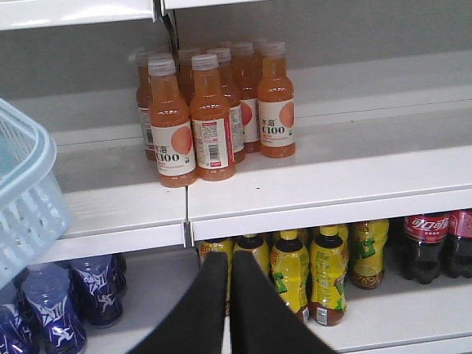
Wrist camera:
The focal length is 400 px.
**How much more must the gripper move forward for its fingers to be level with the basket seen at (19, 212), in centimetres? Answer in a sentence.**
To be level with the basket seen at (19, 212), the gripper must still advance 27 centimetres.

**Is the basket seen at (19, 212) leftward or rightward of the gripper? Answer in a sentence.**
To grasp the basket seen at (19, 212), the jaws have to slide left.

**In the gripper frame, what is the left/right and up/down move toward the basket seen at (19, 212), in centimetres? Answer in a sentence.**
To line the gripper up with the basket seen at (19, 212) in its own frame, it should move 21 centimetres to the left and 10 centimetres down.

